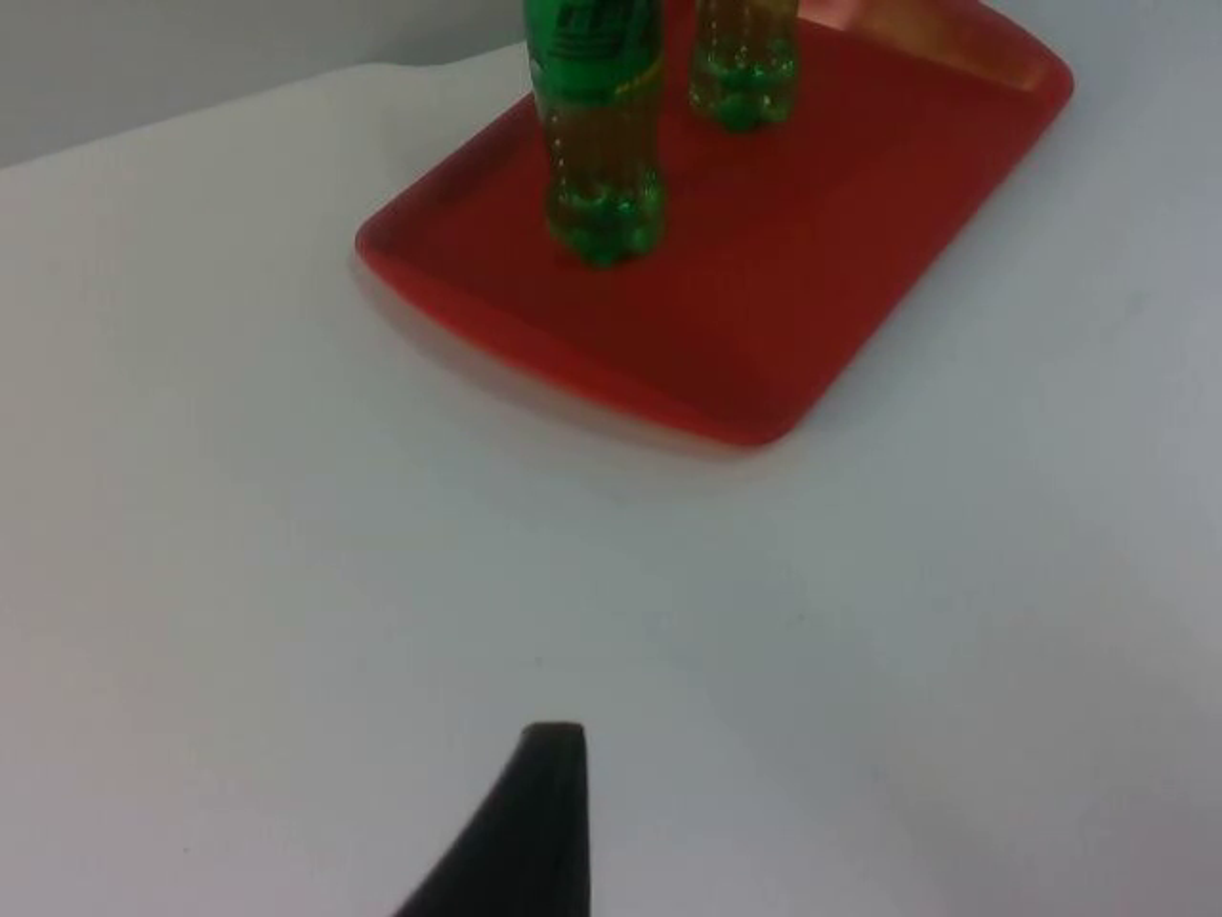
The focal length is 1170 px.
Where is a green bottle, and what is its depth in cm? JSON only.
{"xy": [596, 48], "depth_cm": 50.0}
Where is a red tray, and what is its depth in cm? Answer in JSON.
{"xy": [804, 224], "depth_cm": 61.3}
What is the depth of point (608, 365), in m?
0.527
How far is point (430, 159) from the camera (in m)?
0.667
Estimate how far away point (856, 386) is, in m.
0.542
